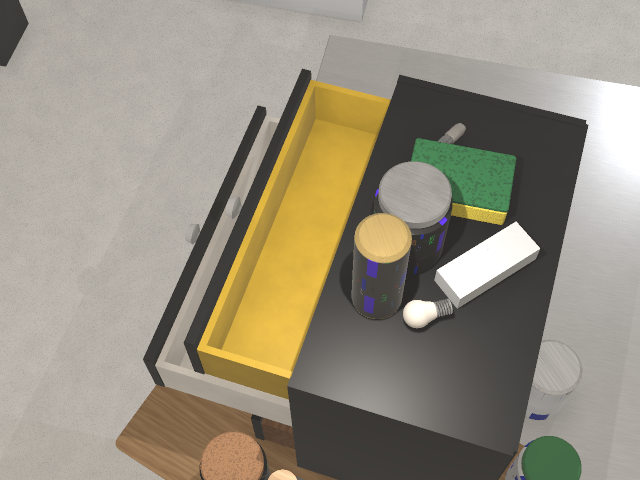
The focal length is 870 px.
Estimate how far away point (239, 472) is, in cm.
99.5
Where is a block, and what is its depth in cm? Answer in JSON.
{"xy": [486, 264], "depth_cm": 90.7}
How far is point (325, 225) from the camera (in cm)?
107.2
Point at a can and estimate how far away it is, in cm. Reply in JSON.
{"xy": [380, 264], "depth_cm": 79.3}
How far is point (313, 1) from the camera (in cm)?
243.8
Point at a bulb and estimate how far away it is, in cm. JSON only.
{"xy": [425, 312], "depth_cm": 87.8}
